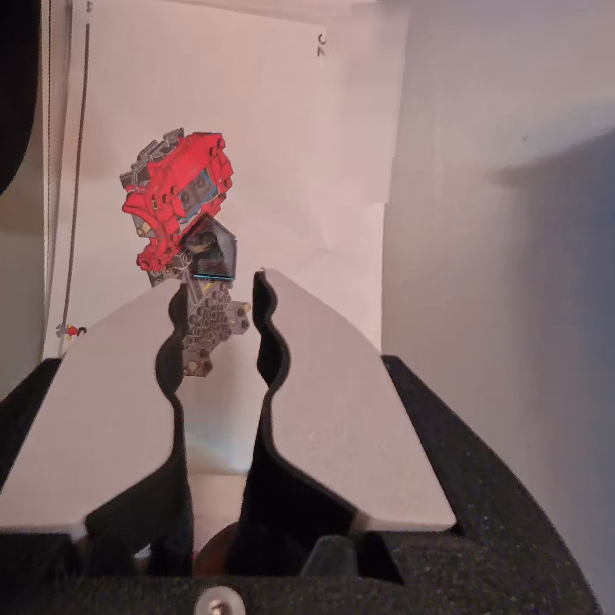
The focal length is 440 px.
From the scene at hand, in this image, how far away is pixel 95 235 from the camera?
15.6 centimetres

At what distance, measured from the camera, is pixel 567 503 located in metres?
0.205

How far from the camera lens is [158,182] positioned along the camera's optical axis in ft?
0.536

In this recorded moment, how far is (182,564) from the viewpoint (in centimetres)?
16.1

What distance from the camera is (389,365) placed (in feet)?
0.316

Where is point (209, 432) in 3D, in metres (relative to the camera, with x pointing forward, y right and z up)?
(0.166, -0.040, -0.049)

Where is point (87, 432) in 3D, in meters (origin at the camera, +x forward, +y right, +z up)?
(0.070, -0.039, -0.022)

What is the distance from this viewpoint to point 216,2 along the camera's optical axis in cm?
17.1

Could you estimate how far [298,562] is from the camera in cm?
17.1

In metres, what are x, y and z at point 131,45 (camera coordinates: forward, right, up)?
(0.161, -0.070, 0.102)

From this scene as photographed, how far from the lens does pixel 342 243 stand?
7.17 inches

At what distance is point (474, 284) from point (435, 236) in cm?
2.6

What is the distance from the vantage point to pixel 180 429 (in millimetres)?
75
